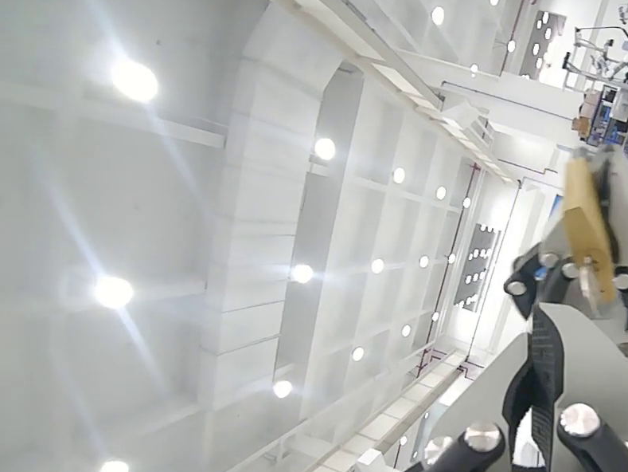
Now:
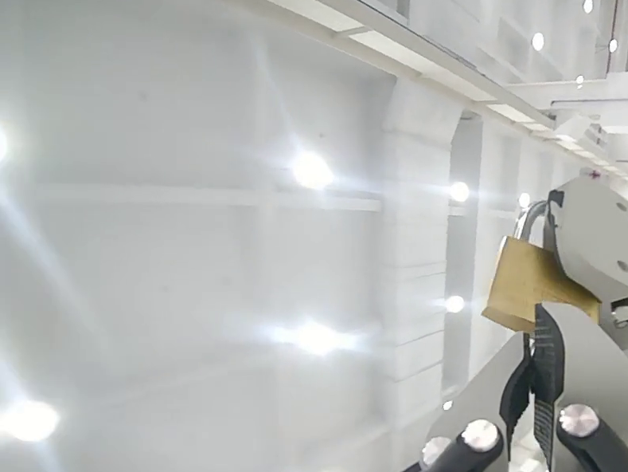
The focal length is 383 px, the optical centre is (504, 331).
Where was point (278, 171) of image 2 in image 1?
[93, 73]
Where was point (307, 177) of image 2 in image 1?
[130, 88]
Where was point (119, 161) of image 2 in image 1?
out of view
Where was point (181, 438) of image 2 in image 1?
out of view
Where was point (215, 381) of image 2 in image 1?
out of view
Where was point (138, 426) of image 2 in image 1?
out of view
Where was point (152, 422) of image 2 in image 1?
out of view
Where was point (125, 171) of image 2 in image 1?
out of view
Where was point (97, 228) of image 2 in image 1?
out of view
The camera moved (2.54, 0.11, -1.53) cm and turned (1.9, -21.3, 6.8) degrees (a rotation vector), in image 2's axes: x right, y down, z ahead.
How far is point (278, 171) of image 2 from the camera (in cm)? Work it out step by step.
In image 1: (93, 73)
Lens distortion: too large to triangulate
Estimated depth: about 296.1 cm
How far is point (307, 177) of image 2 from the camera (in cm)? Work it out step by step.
In image 1: (130, 88)
Lens distortion: too large to triangulate
Estimated depth: about 312.0 cm
